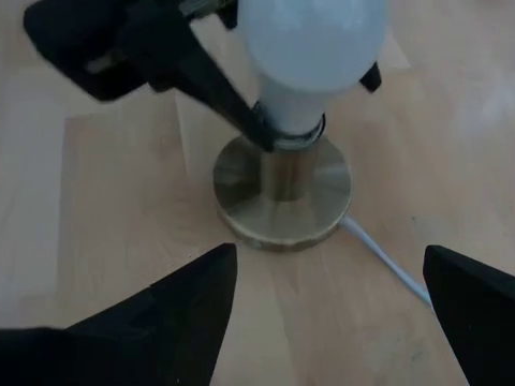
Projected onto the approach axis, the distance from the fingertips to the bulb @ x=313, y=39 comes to 5 cm.
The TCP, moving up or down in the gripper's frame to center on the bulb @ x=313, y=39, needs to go 6 cm up.
